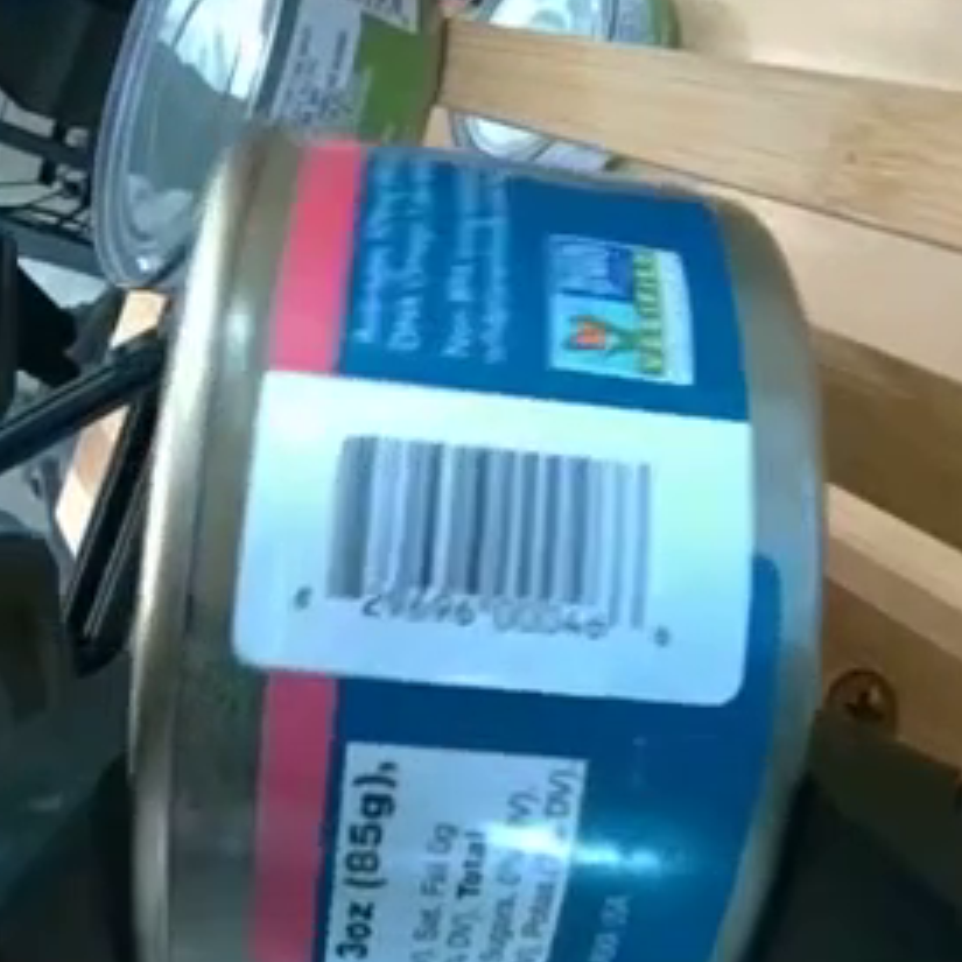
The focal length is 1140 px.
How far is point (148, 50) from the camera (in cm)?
24.2
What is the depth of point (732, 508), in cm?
7.7
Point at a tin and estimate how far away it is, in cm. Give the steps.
Pixel: (484, 564)
Opposite edges: (142, 573), (815, 617)
Span in pixels = √((815 - 142)² + (617 - 573)²) = 674 px
Actual span ≈ 4.5 cm
Depth = focal length × actual span / span in pixels = 1140 × 4.5 / 674 = 7.6 cm
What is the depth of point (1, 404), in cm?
18.4
